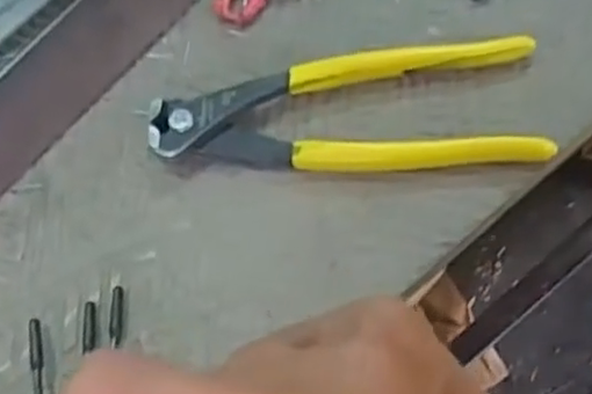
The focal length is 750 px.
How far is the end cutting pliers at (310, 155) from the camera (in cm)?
31.8
